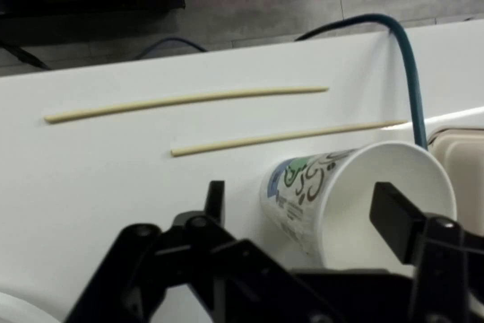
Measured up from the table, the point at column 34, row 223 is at 0 mm.
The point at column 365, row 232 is 52 mm above the table.
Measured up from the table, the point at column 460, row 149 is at 53 mm.
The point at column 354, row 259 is 60 mm above the table.
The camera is 251 mm above the table.
